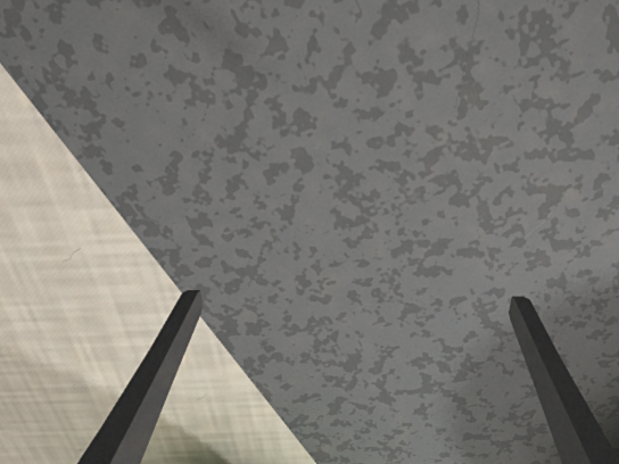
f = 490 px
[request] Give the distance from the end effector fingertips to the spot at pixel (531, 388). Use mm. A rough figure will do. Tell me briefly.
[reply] Around 85 millimetres, I'd say.
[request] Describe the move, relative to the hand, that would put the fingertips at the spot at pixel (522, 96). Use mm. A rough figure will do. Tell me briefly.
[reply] It needs 38 millimetres right, 40 millimetres up and 25 millimetres forward.
